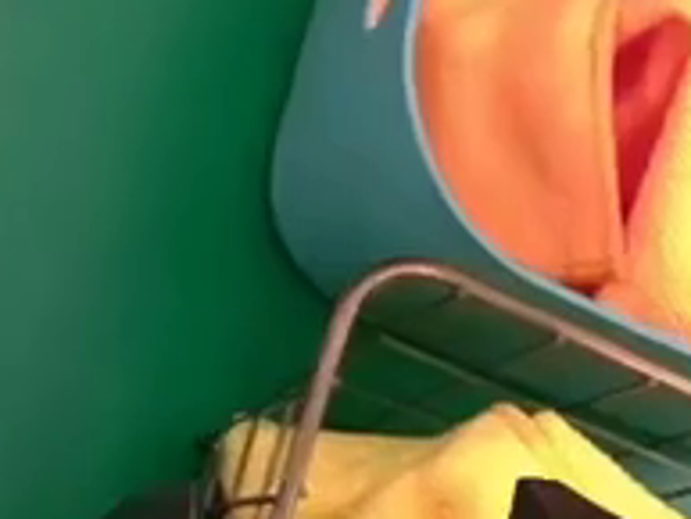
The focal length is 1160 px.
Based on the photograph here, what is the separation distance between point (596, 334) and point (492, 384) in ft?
0.24

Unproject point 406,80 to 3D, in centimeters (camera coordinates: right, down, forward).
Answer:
(1.3, -4.1, 27.7)

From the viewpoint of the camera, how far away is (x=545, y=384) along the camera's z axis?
32.5cm

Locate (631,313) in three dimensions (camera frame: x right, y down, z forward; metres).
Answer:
(0.078, 0.015, 0.333)

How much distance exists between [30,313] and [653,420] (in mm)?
179

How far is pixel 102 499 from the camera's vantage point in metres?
0.34

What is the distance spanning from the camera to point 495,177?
35.0cm

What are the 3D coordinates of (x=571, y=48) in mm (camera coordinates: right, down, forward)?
(61, -58, 334)

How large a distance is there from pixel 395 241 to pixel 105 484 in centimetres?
11.6

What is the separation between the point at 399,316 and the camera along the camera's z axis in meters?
0.30

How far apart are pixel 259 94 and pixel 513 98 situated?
0.09 meters

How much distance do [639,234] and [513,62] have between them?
61 mm

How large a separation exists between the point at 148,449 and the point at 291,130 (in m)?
0.11

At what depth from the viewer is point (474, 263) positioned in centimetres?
27.8

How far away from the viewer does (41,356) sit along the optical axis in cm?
33.9

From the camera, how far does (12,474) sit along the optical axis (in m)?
0.33

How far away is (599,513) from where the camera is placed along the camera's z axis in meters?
0.10

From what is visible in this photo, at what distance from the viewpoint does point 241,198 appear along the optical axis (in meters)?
0.38
